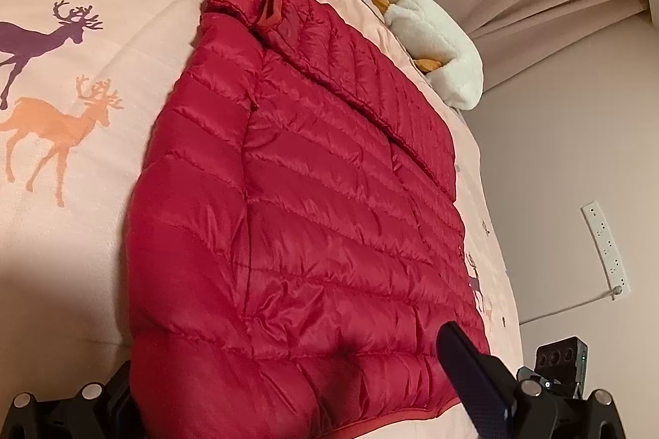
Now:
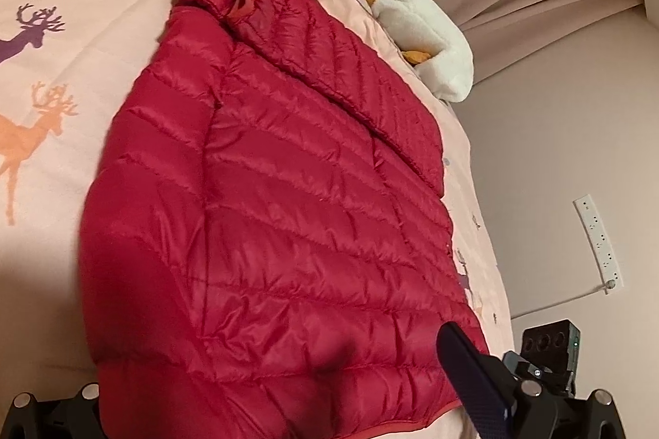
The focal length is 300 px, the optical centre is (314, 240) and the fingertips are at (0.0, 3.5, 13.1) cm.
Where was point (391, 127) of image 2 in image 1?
[407, 133]
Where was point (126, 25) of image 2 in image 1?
[158, 28]
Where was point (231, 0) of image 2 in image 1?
[259, 9]
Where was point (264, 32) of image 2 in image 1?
[291, 40]
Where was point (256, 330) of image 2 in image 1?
[294, 313]
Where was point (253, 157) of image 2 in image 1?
[287, 157]
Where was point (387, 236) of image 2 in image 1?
[407, 235]
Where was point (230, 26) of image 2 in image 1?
[260, 33]
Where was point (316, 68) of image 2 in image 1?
[339, 76]
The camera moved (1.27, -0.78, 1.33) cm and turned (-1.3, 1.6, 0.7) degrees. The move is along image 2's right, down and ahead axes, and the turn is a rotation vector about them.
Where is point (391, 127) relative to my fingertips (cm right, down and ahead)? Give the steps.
Match in image 1: (407, 133)
Lens distortion: small
With the camera's turn undone = (407, 133) rotated by (1.3, -1.6, -0.7) degrees = (397, 125)
Shift in x = 397 − 391 = 6 px, too small to triangulate
Depth ≈ 31.3 cm
Right of the camera ≈ 8.7 cm
Down from the camera ≈ -12.8 cm
Offset = (right, down, depth) − fingertips = (8.7, -12.8, 31.3) − (0.0, 3.5, 13.1) = (8.7, -16.3, 18.2) cm
Is that point where the fingertips would close? no
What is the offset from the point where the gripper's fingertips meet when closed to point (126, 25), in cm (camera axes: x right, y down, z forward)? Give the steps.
Match in image 1: (158, 28)
Lens distortion: too large to triangulate
Depth ≈ 14.1 cm
Right of the camera ≈ -13.5 cm
Down from the camera ≈ -15.4 cm
Offset = (right, down, depth) − fingertips = (-13.5, -15.4, 14.1) − (0.0, 3.5, 13.1) = (-13.5, -18.9, 1.0) cm
Is that point where the fingertips would close? no
